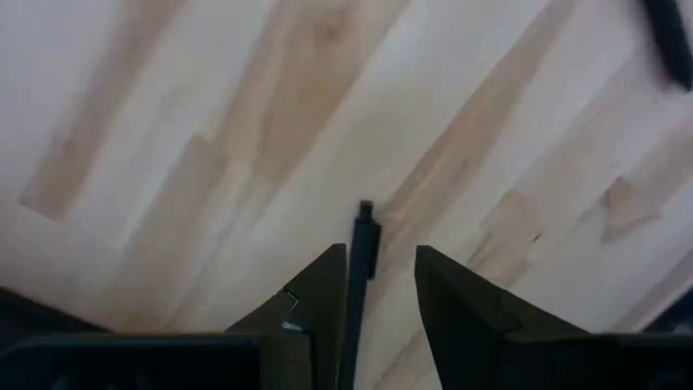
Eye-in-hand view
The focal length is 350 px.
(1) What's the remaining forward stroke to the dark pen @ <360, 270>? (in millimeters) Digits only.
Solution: 24
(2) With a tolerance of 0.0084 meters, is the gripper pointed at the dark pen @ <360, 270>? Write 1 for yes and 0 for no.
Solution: 0
